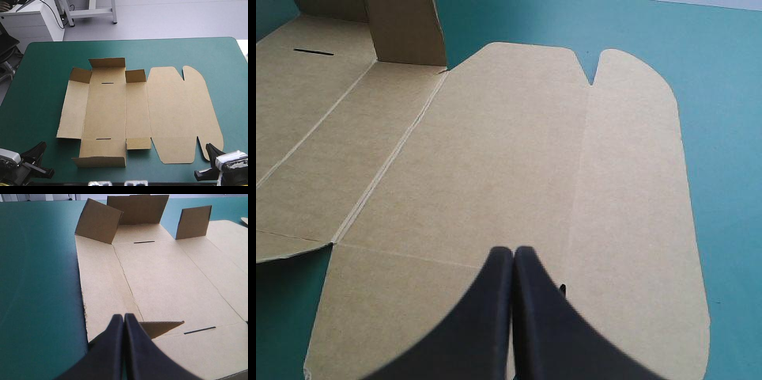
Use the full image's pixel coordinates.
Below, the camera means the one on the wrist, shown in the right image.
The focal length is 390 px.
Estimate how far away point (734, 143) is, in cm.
40.8
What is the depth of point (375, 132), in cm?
41.4
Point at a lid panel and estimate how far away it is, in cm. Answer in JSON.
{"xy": [518, 151], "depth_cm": 39.5}
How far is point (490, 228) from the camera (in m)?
0.326
